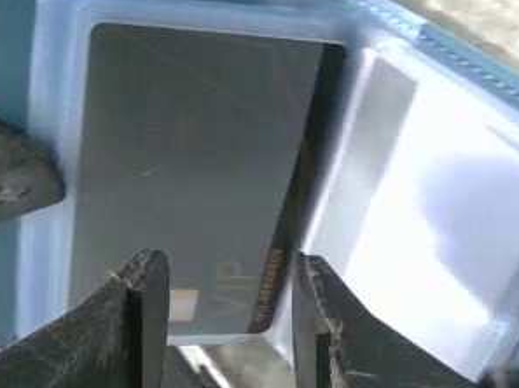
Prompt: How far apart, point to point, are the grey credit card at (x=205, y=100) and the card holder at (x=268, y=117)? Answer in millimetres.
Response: 15 mm.

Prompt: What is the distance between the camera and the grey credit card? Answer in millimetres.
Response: 161 mm.

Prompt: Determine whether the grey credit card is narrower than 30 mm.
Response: Nope.

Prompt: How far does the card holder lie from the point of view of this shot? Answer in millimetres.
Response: 167 mm.

